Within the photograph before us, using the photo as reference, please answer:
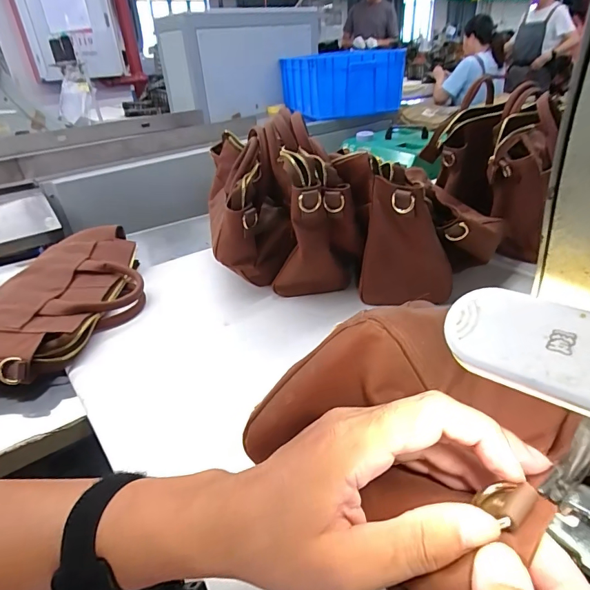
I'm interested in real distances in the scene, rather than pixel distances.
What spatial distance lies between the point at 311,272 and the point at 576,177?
458 millimetres

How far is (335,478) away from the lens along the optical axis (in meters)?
0.175

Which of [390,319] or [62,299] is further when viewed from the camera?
[62,299]

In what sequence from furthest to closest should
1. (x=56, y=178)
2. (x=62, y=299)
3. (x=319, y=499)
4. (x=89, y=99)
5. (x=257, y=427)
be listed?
1. (x=89, y=99)
2. (x=56, y=178)
3. (x=62, y=299)
4. (x=257, y=427)
5. (x=319, y=499)

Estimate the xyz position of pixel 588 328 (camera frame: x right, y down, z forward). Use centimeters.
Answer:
(7.2, 0.8, 9.9)

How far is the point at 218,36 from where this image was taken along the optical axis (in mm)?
1561

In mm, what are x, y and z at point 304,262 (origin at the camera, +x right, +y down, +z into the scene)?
(13, -44, 546)

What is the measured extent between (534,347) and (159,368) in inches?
18.50

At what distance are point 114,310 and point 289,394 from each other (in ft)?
1.295

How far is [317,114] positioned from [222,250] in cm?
127.9

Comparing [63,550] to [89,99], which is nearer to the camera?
[63,550]

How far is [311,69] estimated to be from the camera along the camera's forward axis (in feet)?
4.809

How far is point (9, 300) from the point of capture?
0.544 m

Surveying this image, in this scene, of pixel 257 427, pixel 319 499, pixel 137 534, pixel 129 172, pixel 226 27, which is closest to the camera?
pixel 319 499

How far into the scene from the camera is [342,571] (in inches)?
6.43

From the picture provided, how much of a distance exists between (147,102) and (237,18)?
33.88 inches

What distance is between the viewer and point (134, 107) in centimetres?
214.9

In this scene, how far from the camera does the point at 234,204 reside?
522 mm

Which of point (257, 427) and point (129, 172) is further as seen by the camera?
point (129, 172)

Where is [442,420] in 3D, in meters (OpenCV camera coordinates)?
(0.065, 0.055, 0.177)

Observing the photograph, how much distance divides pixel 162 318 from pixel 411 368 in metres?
0.411

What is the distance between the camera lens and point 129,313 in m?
0.560

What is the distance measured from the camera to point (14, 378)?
17.56 inches
